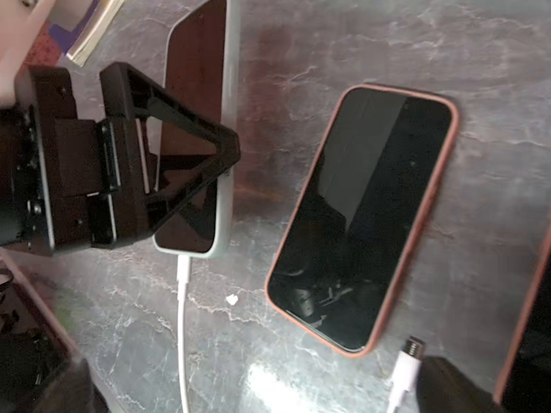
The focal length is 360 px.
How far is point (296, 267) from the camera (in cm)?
23.3
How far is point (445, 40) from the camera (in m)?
0.23
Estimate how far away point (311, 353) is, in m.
0.22
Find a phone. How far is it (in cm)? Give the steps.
Location: (374, 179)
Edges: (312, 333), (409, 90)
Size in the image = √((409 − 312)² + (333 − 90)²) = 262 px
Real size ≈ 15.3 cm
Distance = focal length × real size ÷ size in the image = 360 × 15.3 ÷ 262 = 21.0 cm
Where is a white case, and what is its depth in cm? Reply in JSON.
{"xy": [231, 47], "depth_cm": 21.2}
